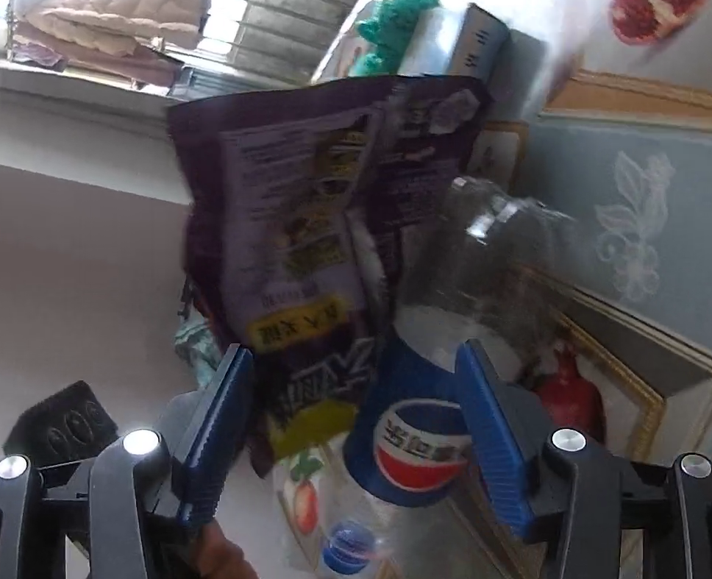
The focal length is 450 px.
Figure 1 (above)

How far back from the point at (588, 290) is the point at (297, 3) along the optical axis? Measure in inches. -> Roughly 70.6 in farther from the camera.
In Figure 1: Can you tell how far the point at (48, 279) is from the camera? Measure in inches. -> The point at (48, 279) sits about 54.2 in away.
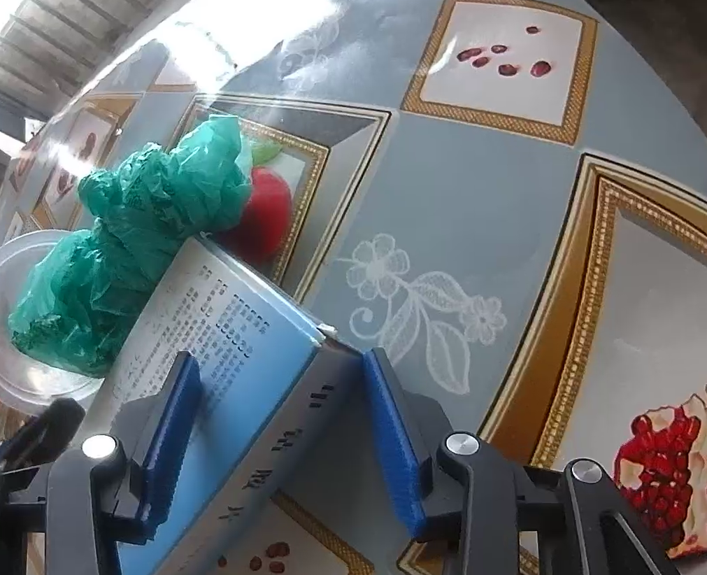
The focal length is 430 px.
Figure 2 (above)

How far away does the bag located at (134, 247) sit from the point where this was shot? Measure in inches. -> The depth is 4.9 in.
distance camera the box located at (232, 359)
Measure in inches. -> Its depth is about 4.0 in.
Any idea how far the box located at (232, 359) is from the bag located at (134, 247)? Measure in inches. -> My estimate is 2.2 in.
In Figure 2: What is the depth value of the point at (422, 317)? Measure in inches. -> It's roughly 4.4 in from the lens.
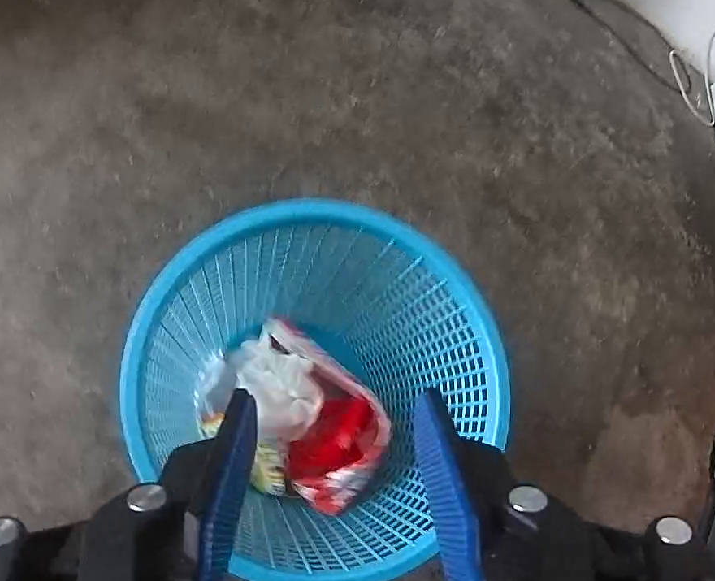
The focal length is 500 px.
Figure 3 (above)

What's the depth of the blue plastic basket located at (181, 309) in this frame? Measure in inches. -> Depth: 12.2 in.
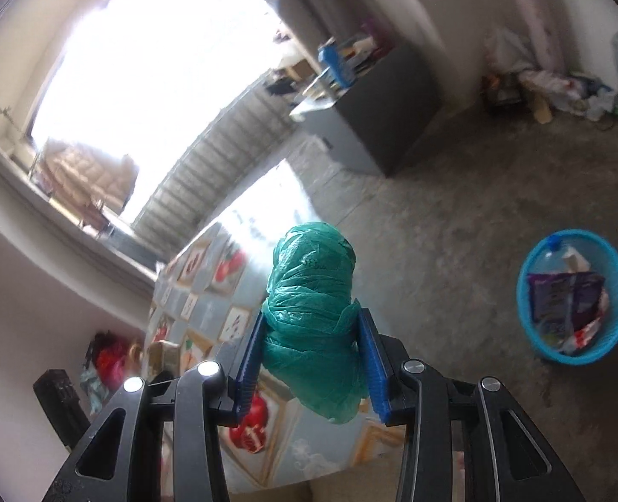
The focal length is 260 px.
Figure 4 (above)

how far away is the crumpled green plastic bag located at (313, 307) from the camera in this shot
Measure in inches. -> The depth is 4.3 in.
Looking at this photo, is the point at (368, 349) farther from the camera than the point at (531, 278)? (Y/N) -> N
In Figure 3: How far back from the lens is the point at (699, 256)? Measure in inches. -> Estimated at 29.9 in.
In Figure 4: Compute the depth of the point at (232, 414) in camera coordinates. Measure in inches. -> Estimated at 2.5 in.
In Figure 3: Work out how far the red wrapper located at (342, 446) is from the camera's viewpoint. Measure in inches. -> Around 14.5 in.
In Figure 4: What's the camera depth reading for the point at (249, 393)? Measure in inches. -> Estimated at 3.1 in.
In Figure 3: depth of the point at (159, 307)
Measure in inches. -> 10.8 in or so.
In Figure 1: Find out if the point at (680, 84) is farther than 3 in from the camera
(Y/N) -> Y
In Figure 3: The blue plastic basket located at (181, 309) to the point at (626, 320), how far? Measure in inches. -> Best guess: 24.1 in.
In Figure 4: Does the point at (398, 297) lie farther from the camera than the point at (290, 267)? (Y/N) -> Y
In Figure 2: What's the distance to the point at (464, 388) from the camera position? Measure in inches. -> The point at (464, 388) sits about 4.0 in away.
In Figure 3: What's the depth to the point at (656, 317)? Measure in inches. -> It's 26.7 in away.
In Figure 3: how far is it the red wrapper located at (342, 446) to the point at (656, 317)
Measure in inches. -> I get 22.5 in.
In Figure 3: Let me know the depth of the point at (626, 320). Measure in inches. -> It's roughly 25.8 in from the lens.
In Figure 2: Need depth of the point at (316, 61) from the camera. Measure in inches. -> About 6.2 in from the camera.
